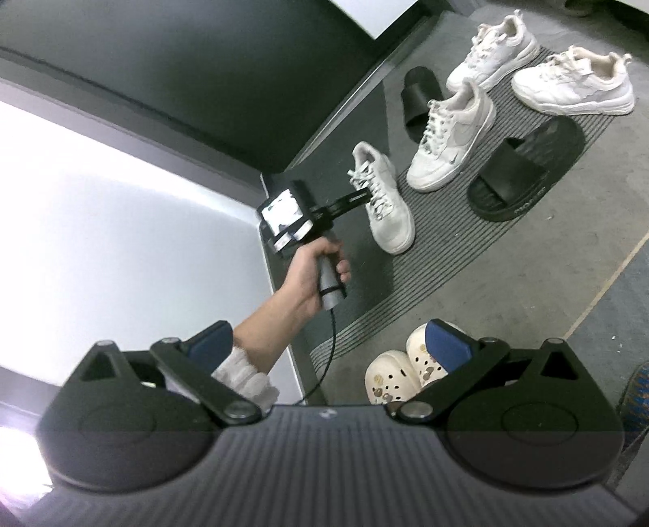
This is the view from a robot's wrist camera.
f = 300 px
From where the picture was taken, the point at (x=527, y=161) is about four hundred twenty-four millimetres away.
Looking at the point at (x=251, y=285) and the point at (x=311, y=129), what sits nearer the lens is the point at (x=251, y=285).
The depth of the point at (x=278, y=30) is seven hundred fifty-three millimetres.
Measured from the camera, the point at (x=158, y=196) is seven hundred eighty-eight millimetres away.
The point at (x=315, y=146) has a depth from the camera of one thousand forty-five millimetres.
